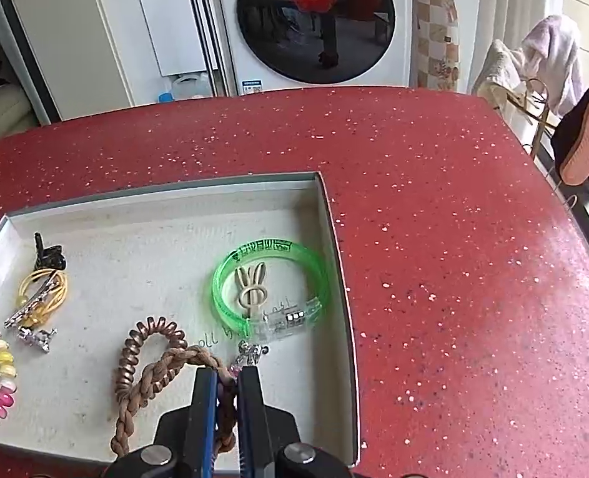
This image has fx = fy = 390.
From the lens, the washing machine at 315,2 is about 1030 mm away.
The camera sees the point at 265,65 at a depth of 1199 mm.
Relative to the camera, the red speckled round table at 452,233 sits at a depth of 293 mm.
